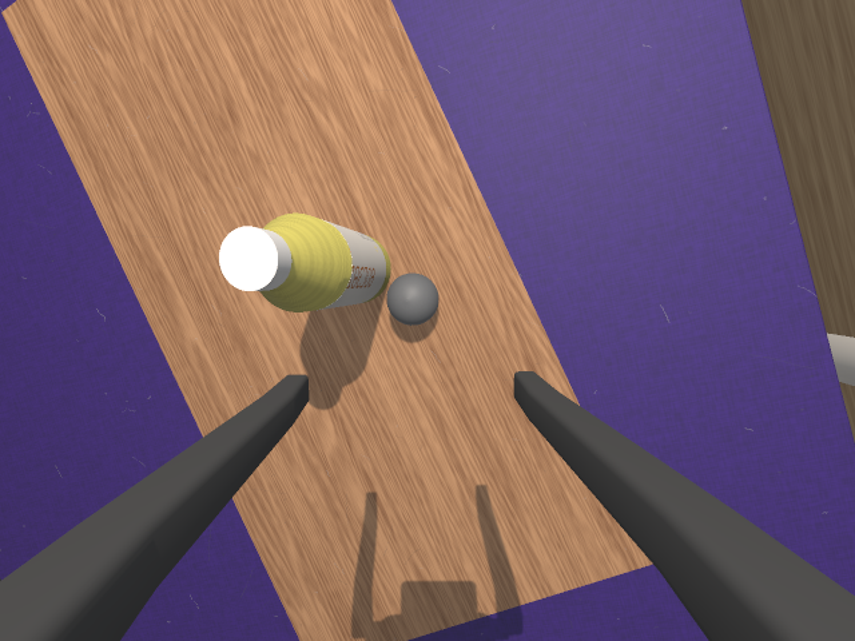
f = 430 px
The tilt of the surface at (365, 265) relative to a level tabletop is 90 degrees.
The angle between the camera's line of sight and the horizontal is 79 degrees.
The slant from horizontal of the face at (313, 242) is 64 degrees.
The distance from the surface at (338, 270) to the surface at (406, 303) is 8 centimetres.
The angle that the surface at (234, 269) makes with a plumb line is 90 degrees.
